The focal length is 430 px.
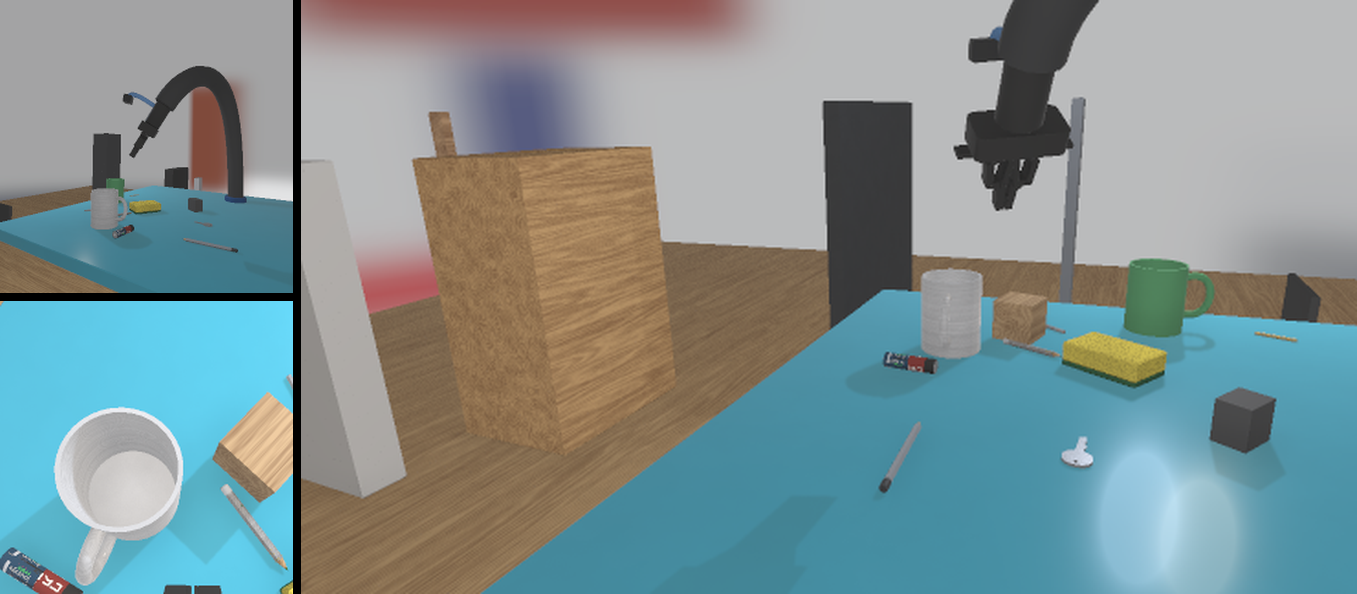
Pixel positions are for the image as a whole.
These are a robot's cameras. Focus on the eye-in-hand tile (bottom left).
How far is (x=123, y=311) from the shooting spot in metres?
0.402

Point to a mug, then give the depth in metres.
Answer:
[117,480], 0.358 metres

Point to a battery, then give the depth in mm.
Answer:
(39, 579), 327 mm

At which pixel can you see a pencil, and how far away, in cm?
[254,525], 33.9 cm

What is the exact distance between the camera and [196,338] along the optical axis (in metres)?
0.392

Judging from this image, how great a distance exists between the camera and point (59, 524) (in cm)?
35.5

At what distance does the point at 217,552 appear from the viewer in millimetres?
342

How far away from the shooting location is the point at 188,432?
37.0 cm

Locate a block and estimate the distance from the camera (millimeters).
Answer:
[265, 448], 307 millimeters

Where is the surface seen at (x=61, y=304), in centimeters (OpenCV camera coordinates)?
(-7.5, -12.7, 40.7)

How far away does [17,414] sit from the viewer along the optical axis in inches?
15.01

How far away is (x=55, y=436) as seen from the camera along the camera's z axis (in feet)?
1.228

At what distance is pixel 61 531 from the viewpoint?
1.160 feet
